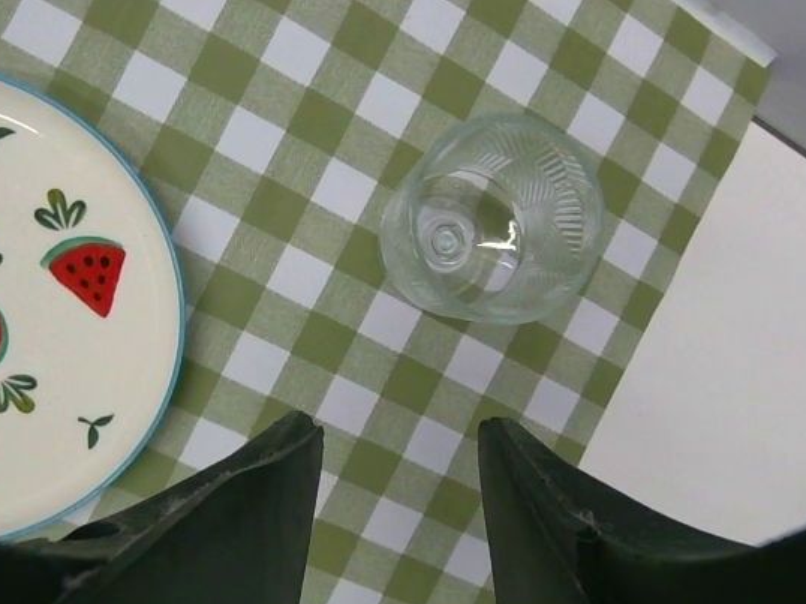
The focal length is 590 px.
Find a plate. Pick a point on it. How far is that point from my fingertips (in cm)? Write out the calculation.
Where the fingertips would meet: pixel (398, 425), depth ≈ 14.9 cm
Plate: pixel (57, 282), depth ≈ 26.2 cm
Forward = object depth − fingertip depth = 26.2 − 14.9 = 11.3 cm
Right of the fingertips ≈ -15.5 cm
Down from the fingertips ≈ -5.0 cm
Straight-line distance = √(forward² + right² + down²) = √(11.3² + (-15.5)² + (-5.0)²) = 19.8 cm
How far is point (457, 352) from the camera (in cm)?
30.7
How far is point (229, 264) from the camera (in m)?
0.28
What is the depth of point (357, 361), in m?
0.30
